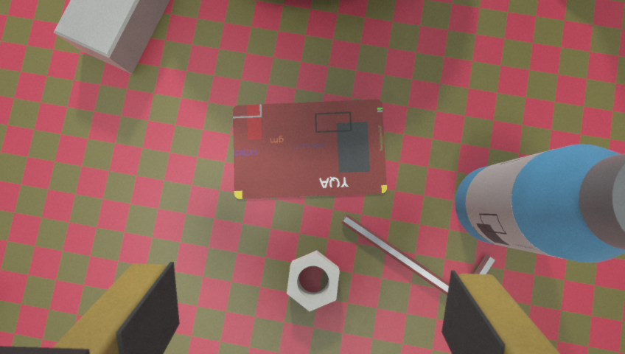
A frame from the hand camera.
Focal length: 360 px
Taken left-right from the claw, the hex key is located 5.0 cm to the right.
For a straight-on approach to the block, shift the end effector 10.6 cm to the left and 8.2 cm up.
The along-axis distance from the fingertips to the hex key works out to 8.6 cm.
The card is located 11.4 cm from the end effector's fingertips.
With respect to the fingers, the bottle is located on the right.
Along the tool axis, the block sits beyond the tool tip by 11.3 cm.
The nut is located 9.0 cm from the end effector's fingertips.
